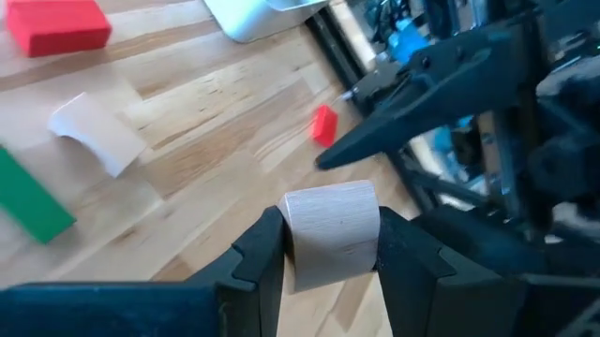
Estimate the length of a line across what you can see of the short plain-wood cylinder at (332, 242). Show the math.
True span ≈ 3.2 cm
Edge pixels: (324, 186), (339, 281)
Apparent span = √((339 − 324)² + (281 − 186)²) = 96 px
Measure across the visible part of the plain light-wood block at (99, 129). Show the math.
True span ≈ 3.1 cm
Edge pixels: (87, 146), (112, 114)
Apparent span = √((112 − 87)² + (146 − 114)²) = 41 px
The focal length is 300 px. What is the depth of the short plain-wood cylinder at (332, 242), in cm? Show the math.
Depth = focal length × true span / apparent span = 300 × 3.2 / 96 = 10.0 cm
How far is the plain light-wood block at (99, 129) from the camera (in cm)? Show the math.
Depth = focal length × true span / apparent span = 300 × 3.1 / 41 = 22.7 cm
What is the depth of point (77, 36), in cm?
24.9
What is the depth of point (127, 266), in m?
0.245
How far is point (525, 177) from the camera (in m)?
0.135
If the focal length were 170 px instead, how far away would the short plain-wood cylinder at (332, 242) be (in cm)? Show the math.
Depth = focal length × true span / apparent span = 170 × 3.2 / 96 = 5.7 cm
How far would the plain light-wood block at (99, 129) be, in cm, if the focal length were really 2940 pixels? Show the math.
Depth = focal length × true span / apparent span = 2940 × 3.1 / 41 = 222.3 cm
